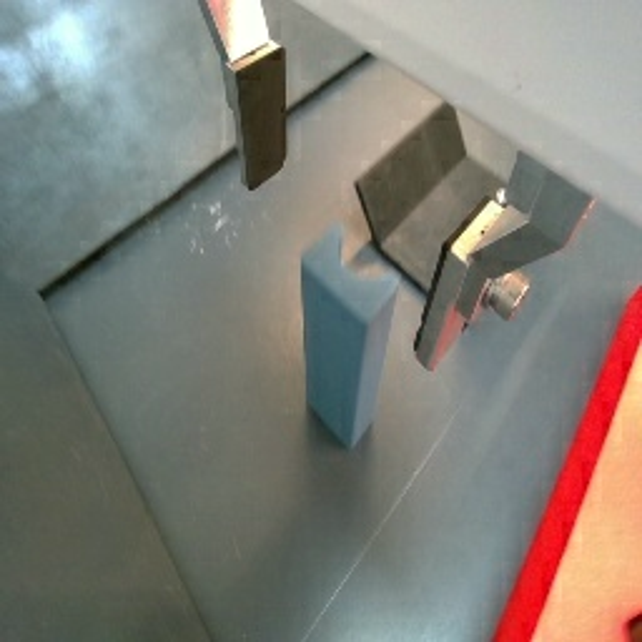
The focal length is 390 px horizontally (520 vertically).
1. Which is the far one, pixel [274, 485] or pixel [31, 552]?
I'd go with pixel [274, 485].
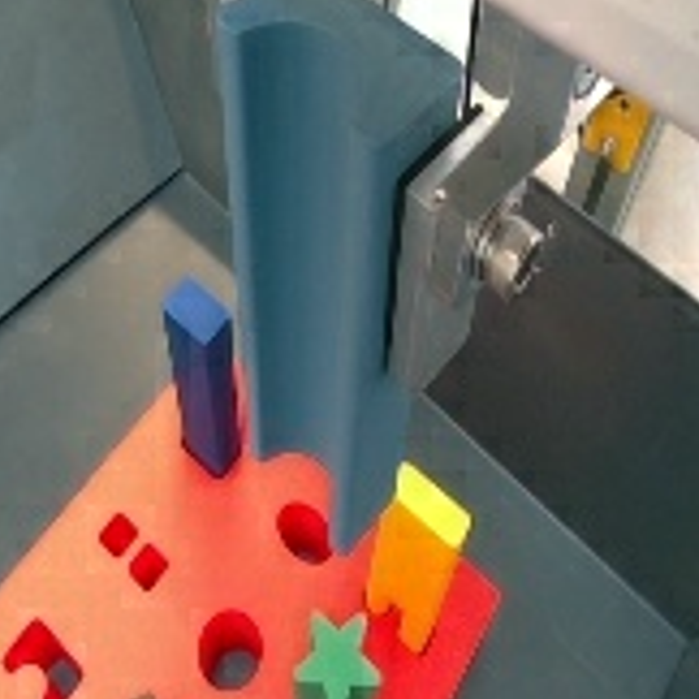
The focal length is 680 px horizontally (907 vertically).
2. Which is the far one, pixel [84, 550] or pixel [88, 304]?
I'd go with pixel [88, 304].
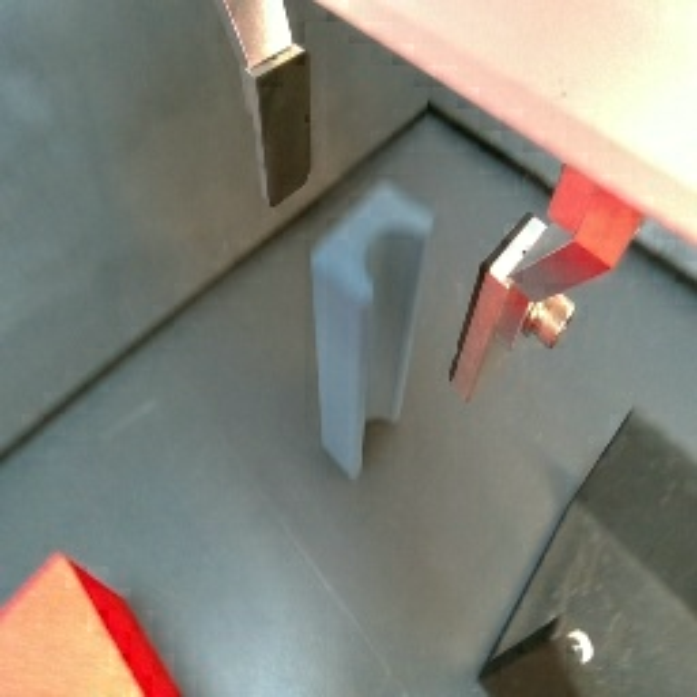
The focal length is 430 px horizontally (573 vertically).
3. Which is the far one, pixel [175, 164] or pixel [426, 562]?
I'd go with pixel [175, 164].
